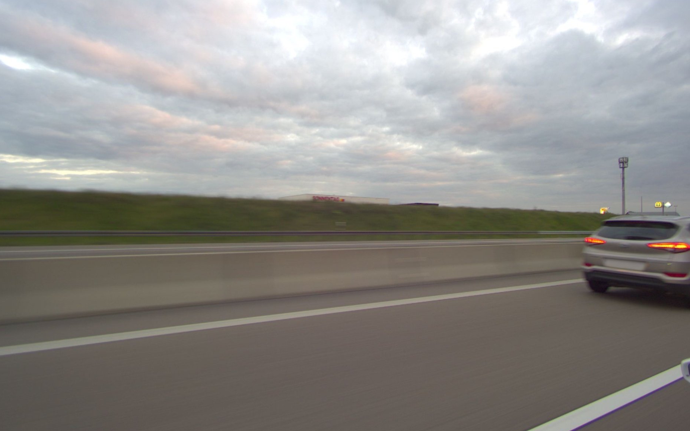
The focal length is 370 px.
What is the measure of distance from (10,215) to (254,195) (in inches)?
650

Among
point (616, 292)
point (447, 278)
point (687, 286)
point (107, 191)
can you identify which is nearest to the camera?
point (616, 292)

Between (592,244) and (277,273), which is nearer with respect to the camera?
(592,244)

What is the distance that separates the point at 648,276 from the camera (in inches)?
211

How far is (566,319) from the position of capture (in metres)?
5.40

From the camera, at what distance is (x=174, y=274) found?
5894 mm

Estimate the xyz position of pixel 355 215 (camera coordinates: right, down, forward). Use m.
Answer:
(1.04, -0.01, 35.32)

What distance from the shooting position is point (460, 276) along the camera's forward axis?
889 cm

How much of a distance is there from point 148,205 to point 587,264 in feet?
93.6

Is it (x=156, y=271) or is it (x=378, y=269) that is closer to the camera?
(x=156, y=271)

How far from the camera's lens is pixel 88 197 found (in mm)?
25678

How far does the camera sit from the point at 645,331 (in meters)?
5.04

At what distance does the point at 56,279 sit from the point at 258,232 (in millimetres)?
19631

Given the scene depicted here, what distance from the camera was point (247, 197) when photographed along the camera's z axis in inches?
1283

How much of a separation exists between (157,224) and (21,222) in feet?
24.0

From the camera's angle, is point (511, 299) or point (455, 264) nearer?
point (511, 299)

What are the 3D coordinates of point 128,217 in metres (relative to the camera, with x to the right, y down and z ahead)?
(-14.99, 0.11, 25.46)

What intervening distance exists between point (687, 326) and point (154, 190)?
31665 millimetres

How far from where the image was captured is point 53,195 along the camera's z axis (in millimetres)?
24914

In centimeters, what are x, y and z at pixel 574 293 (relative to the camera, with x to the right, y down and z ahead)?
(333, 108, 528)

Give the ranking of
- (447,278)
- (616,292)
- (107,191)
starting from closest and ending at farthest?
(616,292)
(447,278)
(107,191)

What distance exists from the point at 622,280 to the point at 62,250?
20.4 metres

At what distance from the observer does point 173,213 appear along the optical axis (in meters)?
27.2
